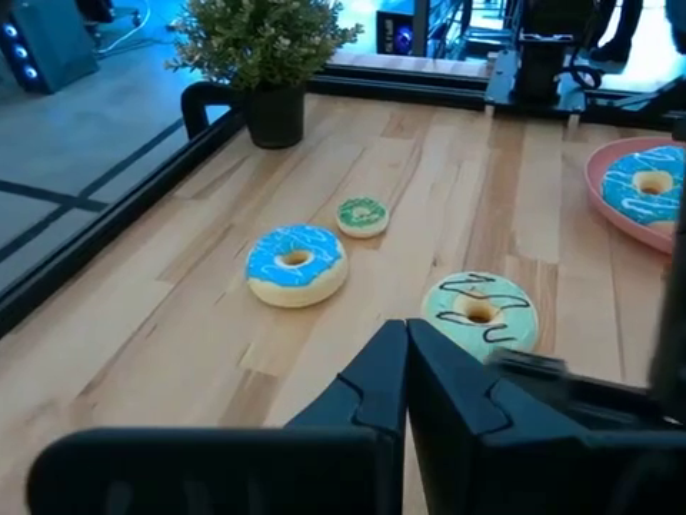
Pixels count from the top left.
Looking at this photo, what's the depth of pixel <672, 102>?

Roughly 55.6cm.

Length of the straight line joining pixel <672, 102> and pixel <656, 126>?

Roughly 3.3cm.

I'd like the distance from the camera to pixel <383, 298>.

Roughly 38.6cm.

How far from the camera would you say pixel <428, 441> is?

Roughly 8.1cm.

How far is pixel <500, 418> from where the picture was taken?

Roughly 6.0cm.

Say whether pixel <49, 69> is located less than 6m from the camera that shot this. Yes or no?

Yes.

